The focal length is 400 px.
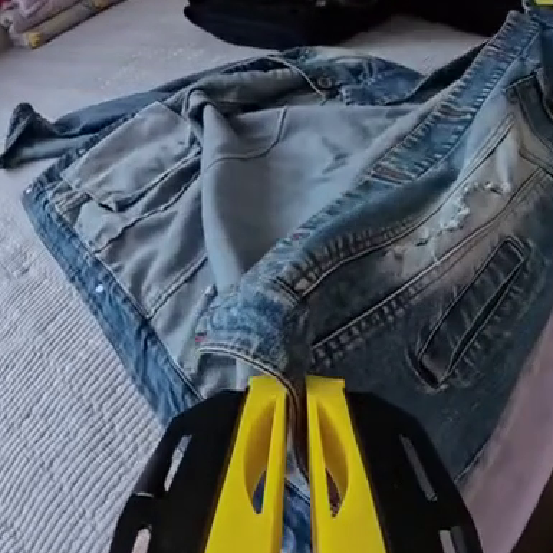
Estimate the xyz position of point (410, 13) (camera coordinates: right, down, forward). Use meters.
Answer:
(0.295, -0.639, 0.839)

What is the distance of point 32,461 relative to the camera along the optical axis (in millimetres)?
315

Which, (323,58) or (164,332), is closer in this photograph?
(164,332)

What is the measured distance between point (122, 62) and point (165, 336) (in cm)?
84.4

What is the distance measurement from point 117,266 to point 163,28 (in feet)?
3.036

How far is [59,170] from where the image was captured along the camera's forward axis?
2.008 ft

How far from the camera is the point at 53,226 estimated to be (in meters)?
0.527

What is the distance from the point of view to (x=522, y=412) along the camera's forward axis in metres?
0.289

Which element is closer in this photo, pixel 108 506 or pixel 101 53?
pixel 108 506

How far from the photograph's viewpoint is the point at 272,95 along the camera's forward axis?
0.594 metres

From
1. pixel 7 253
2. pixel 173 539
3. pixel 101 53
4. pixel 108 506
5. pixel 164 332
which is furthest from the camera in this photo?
pixel 101 53

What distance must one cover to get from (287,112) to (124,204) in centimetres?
25.0

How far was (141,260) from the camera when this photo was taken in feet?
1.433

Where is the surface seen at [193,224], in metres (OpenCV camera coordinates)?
(-0.091, -0.059, 0.444)

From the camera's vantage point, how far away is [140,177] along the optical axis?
544 millimetres

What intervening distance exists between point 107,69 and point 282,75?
56.0 centimetres

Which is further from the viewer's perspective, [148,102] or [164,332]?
[148,102]

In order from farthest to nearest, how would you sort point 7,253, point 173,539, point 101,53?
point 101,53 > point 7,253 > point 173,539

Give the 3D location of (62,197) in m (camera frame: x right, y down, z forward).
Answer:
(-0.318, -0.129, 0.565)

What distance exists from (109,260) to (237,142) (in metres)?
0.211

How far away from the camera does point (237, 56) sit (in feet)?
2.586

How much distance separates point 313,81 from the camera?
601 millimetres

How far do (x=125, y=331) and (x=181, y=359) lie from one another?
0.078 metres
